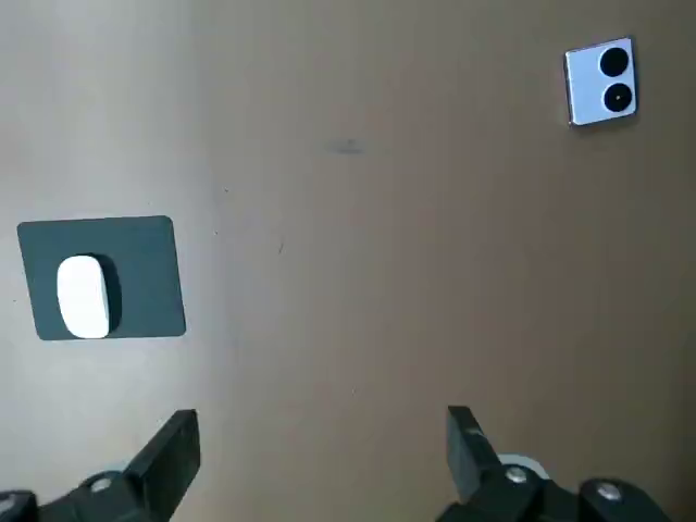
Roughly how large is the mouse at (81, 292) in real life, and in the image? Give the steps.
Real span ≈ 11.0 cm
Endpoints: (78, 256), (86, 338)
Span in the image = √((86 − 78)² + (338 − 256)²) = 82 px
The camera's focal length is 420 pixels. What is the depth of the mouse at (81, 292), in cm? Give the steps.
Depth = focal length × real span ÷ span in the image = 420 × 11.0 ÷ 82 = 56.3 cm
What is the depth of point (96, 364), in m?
0.580
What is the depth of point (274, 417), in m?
0.589
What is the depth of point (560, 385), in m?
0.572
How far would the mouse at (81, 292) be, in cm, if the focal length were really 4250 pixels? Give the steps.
Depth = focal length × real span ÷ span in the image = 4250 × 11.0 ÷ 82 = 570.1 cm
